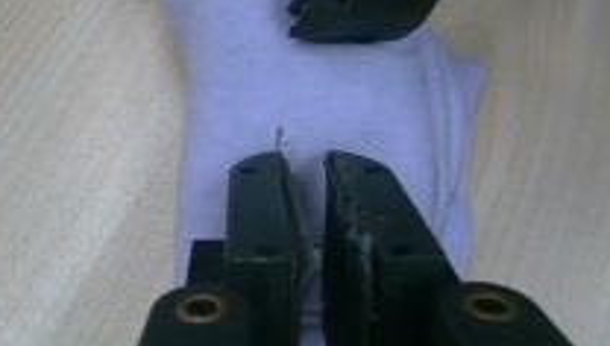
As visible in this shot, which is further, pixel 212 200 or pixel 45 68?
pixel 45 68

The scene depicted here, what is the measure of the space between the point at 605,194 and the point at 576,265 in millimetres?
17

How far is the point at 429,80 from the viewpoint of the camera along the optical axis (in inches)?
4.62

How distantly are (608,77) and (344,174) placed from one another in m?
0.087

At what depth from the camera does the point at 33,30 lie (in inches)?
5.45

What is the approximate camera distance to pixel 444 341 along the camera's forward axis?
0.211ft

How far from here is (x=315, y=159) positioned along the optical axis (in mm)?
106

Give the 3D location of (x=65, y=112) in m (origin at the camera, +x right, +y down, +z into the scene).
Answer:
(-0.052, -0.013, 0.133)

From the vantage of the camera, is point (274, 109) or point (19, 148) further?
point (19, 148)

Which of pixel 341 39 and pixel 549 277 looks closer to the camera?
pixel 341 39

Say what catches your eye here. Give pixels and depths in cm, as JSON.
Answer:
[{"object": "cloth", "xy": [324, 86], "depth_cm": 10.8}]

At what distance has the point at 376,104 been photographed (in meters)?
0.108

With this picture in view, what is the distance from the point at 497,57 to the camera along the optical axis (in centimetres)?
14.7

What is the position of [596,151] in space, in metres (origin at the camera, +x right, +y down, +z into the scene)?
(0.062, -0.005, 0.141)

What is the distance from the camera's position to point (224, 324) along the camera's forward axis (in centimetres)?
6.3

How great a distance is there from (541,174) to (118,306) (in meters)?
0.091

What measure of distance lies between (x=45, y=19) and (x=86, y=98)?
0.89 inches

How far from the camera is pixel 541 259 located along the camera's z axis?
133 millimetres
